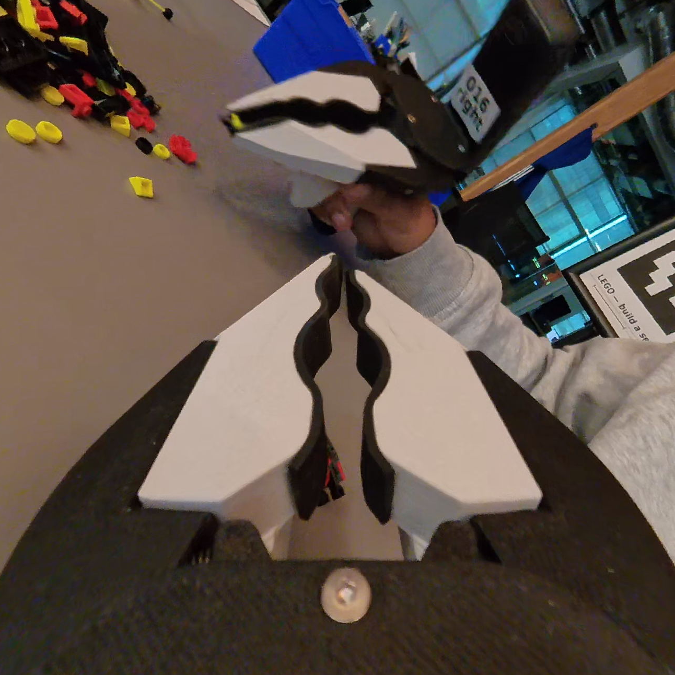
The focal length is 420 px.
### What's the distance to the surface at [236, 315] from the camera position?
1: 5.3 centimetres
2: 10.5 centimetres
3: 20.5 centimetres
3

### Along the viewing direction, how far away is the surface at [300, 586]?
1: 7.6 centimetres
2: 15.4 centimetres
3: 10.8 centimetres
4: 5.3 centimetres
4

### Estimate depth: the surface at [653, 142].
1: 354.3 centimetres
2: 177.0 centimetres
1

